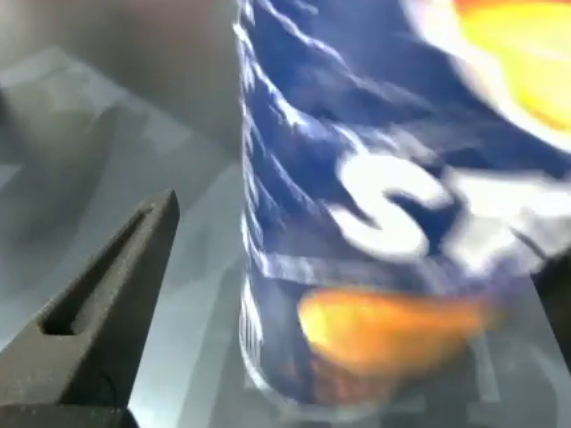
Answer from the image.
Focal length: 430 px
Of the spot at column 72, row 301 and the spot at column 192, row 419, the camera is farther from the spot at column 192, row 419.
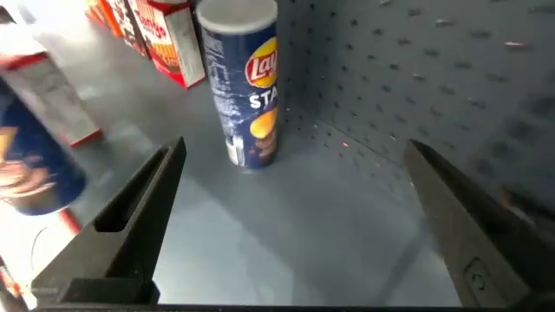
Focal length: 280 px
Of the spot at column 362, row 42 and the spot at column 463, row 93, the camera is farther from the spot at column 362, row 42.
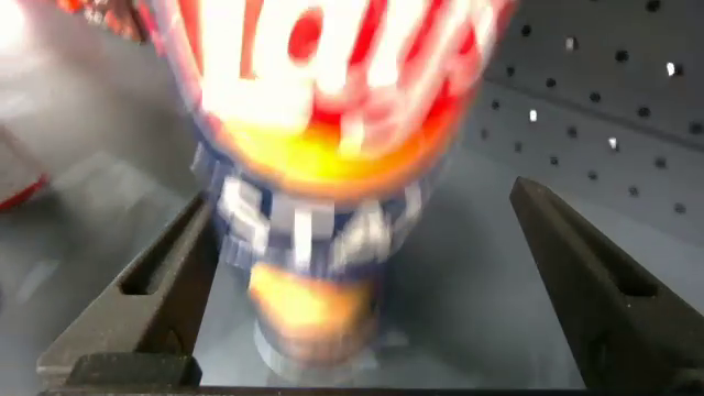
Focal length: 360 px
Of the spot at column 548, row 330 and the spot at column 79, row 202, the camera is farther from the spot at column 79, row 202.
